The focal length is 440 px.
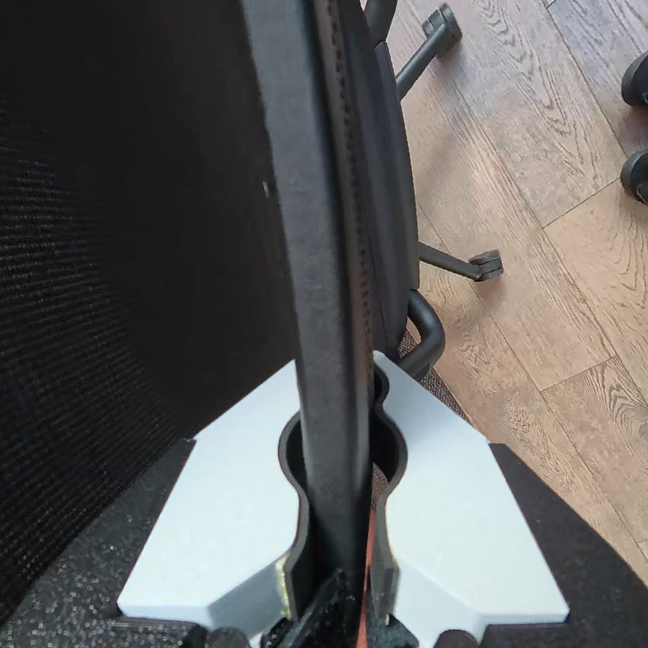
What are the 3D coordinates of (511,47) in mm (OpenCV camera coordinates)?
(329, -461, 852)

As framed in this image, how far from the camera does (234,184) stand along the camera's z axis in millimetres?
240

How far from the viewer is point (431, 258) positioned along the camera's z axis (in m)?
0.837

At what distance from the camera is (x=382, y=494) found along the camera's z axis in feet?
0.257

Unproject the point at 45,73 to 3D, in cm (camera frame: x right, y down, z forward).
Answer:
(-8.1, -7.1, 14.9)

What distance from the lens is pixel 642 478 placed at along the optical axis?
3.038 feet

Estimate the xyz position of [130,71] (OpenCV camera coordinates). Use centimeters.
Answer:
(-6.9, -8.8, 18.2)

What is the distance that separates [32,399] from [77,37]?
11.6 cm

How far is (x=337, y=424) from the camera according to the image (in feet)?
0.239

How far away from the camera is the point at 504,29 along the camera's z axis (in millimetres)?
850

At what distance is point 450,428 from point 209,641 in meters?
0.064

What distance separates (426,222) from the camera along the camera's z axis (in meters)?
0.969

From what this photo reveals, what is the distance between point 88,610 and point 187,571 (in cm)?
1.4

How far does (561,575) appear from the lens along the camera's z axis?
0.201 ft

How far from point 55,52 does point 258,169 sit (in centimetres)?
12.0

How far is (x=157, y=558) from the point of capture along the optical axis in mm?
66
